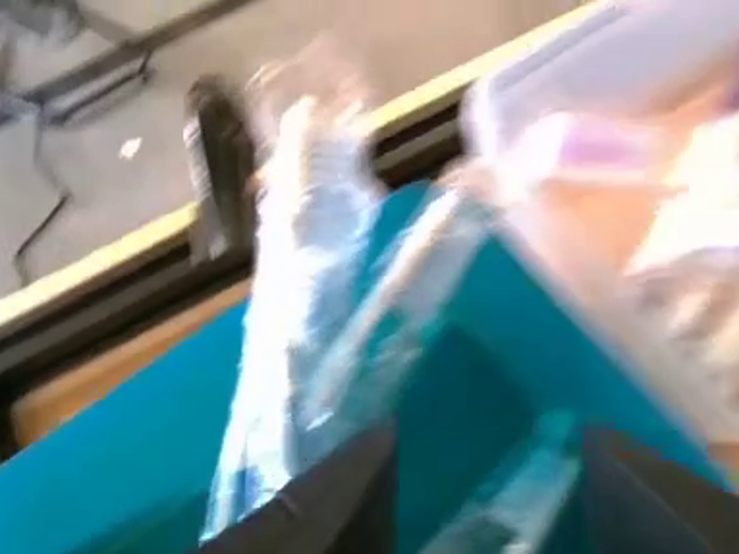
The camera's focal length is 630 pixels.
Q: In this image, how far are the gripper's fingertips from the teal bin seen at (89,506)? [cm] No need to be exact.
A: 12 centimeters
